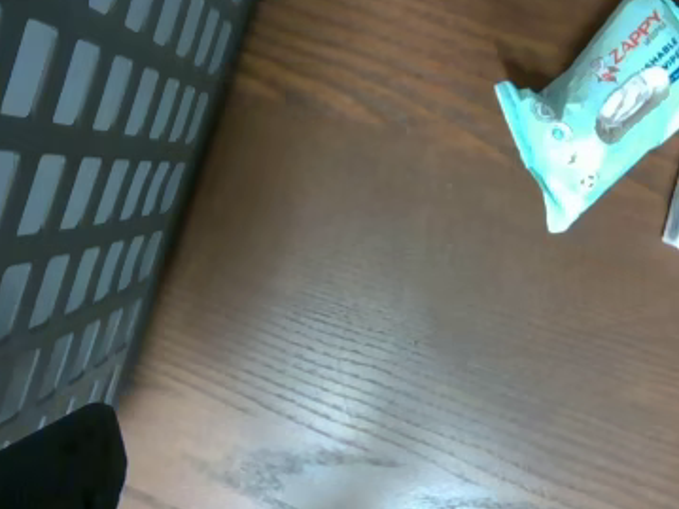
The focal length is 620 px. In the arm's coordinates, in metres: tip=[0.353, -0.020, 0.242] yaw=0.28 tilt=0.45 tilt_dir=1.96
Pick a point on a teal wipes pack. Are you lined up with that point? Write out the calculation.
Teal wipes pack: at (644, 80)
Spot straight below the gripper: (432, 279)
Error right in the image ~ 0.101 m
Error up in the image ~ 0.102 m
Image right, in the arm's axes = (cos(yaw), sin(yaw)) = (cos(0.28), sin(0.28)) = (0.961, 0.276)
Image up, in the arm's axes = (-sin(yaw), cos(yaw)) = (-0.276, 0.961)
Move = error right * image right + error up * image up = 0.101 * (0.961, 0.276) + 0.102 * (-0.276, 0.961) = (0.069, 0.126) m
New position = tip + move = (0.353, -0.020) + (0.069, 0.126) = (0.422, 0.106) m
Distance to move = sqrt(0.069**2 + 0.126**2) = 0.144 m
Lined up (within 0.02 m)? 0.144 >= 0.02, so no
